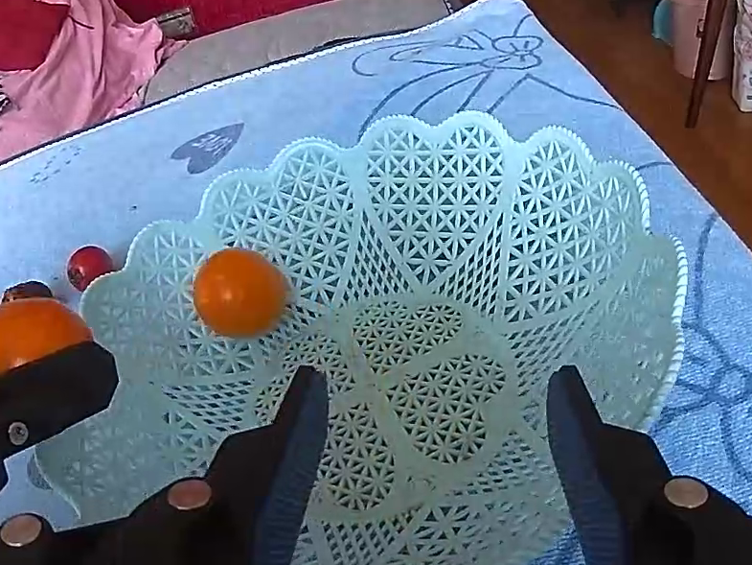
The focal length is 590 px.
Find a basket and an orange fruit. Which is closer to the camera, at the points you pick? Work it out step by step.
Basket: at (451, 261), depth ~ 24.9 cm
Orange fruit: at (239, 292), depth ~ 21.3 cm
Compare the depths: 21.3 < 24.9
Closer to the camera: orange fruit
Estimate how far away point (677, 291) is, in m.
0.143
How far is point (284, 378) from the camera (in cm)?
22.5
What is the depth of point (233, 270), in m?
0.215
